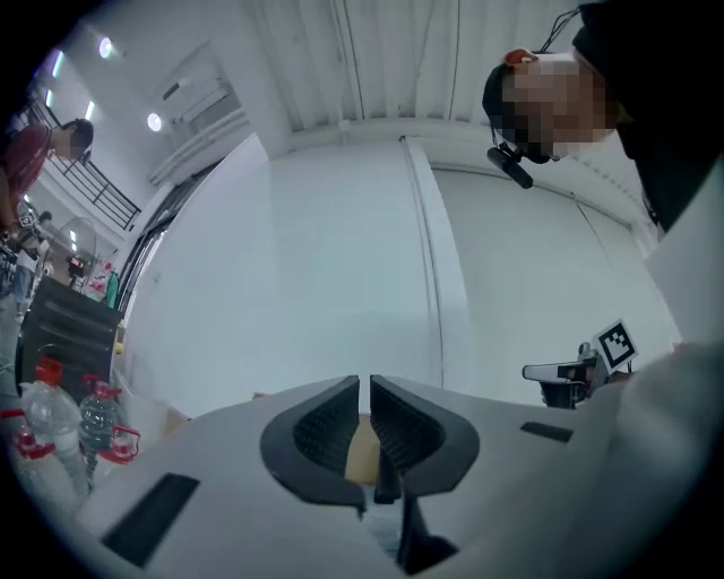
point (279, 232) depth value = 80.1 cm
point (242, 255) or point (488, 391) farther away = point (242, 255)
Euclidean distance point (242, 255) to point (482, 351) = 126.3 cm
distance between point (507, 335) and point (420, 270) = 56.6 cm
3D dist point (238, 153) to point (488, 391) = 328.7 cm
